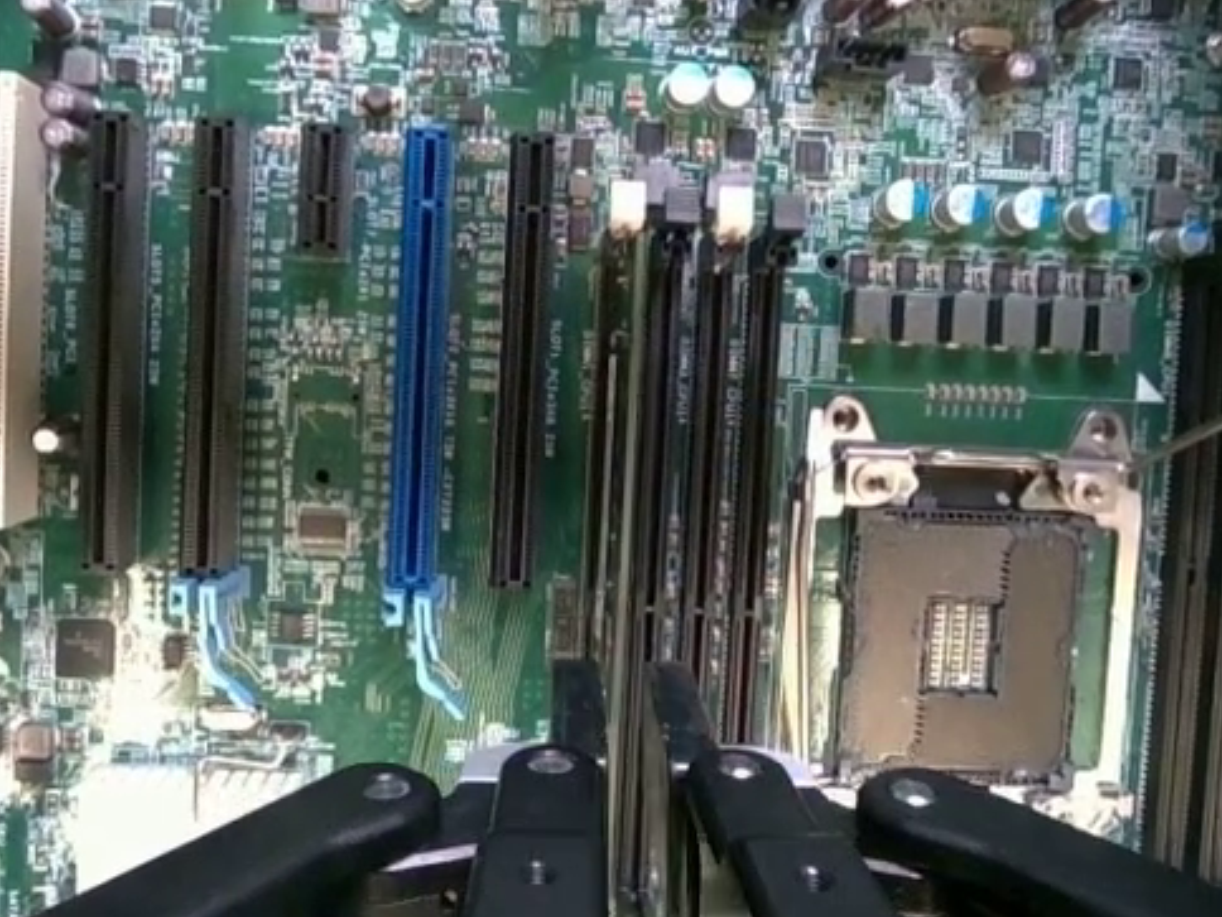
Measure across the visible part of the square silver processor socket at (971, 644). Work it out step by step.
True span ≈ 4.8 cm
Edges: (853, 636), (1070, 652)
Span in the image = √((1070 − 853)² + (652 − 636)²) = 218 px
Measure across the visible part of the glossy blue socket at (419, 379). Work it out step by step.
True span ≈ 9.1 cm
Edges: (413, 595), (428, 125)
Span in the image = √((428 − 413)² + (595 − 125)²) = 470 px
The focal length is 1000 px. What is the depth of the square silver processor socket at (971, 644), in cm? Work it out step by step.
Distance from the camera = focal length × true span ÷ span in the image = 1000 × 4.8 ÷ 218 = 22.0 cm
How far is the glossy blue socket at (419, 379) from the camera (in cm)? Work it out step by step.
Distance from the camera = focal length × true span ÷ span in the image = 1000 × 9.1 ÷ 470 = 19.4 cm
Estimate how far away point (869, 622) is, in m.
0.208
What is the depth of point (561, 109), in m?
0.201
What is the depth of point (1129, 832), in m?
0.213
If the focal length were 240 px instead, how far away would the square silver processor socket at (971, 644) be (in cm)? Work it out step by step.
Distance from the camera = focal length × true span ÷ span in the image = 240 × 4.8 ÷ 218 = 5.3 cm
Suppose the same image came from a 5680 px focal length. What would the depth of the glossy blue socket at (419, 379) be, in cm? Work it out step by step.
Distance from the camera = focal length × true span ÷ span in the image = 5680 × 9.1 ÷ 470 = 110.0 cm
